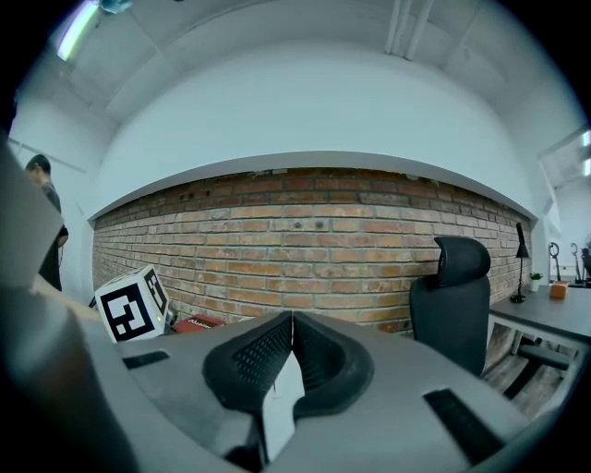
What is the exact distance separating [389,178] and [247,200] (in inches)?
23.53

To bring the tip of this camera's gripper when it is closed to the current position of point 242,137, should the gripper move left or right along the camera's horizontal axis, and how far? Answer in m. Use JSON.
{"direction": "left", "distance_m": 0.183}

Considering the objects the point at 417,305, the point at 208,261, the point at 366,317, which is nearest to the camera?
the point at 417,305

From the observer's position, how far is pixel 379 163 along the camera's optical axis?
1.362 ft

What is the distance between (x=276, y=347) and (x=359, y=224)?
49.6cm

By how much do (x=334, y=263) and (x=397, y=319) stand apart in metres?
0.353

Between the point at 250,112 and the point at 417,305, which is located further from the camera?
the point at 250,112

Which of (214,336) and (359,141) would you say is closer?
(214,336)

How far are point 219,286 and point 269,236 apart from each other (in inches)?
12.07

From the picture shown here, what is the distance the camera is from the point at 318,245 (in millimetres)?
501

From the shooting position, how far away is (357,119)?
1.258 feet

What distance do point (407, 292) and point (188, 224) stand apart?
3.294 ft

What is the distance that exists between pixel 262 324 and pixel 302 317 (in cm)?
2.9

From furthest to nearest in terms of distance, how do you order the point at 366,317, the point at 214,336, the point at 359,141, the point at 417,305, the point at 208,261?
the point at 208,261, the point at 366,317, the point at 359,141, the point at 417,305, the point at 214,336

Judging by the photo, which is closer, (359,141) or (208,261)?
(359,141)

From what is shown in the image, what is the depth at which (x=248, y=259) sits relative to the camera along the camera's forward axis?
524mm

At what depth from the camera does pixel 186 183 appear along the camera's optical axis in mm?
599

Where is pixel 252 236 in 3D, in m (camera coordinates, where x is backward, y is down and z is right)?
(-0.531, -0.003, -0.171)

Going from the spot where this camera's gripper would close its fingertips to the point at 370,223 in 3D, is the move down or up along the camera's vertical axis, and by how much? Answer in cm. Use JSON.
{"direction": "up", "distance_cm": 10.8}

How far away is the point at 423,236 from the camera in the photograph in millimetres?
455

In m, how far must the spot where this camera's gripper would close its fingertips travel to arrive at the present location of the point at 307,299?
0.421

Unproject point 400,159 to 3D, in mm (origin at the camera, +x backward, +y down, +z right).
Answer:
(-374, -267, 353)

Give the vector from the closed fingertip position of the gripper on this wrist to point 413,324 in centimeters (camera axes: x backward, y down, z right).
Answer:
(-18.2, 19.3, 33.8)

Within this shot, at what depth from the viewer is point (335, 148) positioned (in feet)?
1.266

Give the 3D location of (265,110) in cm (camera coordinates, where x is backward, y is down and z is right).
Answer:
(-41.1, -47.9, -11.6)

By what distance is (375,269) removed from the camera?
46.9 centimetres

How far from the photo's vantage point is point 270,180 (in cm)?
54.5
